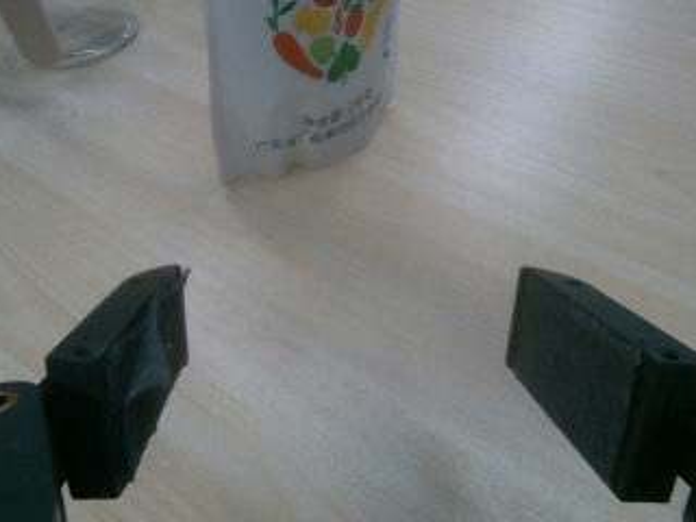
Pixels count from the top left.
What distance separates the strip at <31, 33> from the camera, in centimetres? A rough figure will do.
22 centimetres
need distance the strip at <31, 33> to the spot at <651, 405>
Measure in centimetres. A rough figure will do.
28 centimetres
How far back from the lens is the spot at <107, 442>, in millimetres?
63 millimetres
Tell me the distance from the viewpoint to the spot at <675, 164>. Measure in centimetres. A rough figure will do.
20 centimetres
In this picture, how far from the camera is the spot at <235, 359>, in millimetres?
146 millimetres
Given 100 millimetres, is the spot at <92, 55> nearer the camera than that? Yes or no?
no
